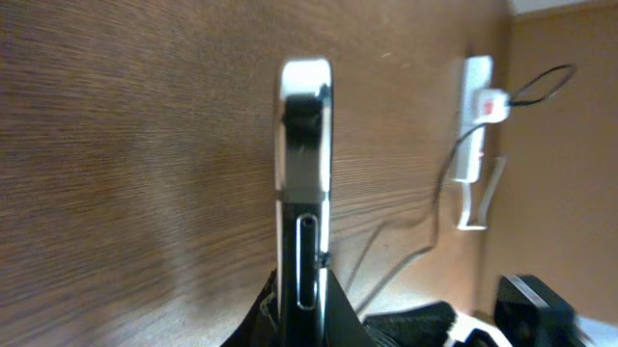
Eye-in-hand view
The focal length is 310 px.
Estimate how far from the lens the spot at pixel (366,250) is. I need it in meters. 0.317 meters
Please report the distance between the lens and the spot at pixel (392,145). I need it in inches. 13.2 inches
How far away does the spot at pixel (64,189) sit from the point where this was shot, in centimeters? 11.9 centimeters
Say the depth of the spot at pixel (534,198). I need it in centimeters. 77.3 centimeters
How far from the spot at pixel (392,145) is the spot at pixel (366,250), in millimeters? 114 millimeters
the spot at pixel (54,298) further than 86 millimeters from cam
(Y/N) Y
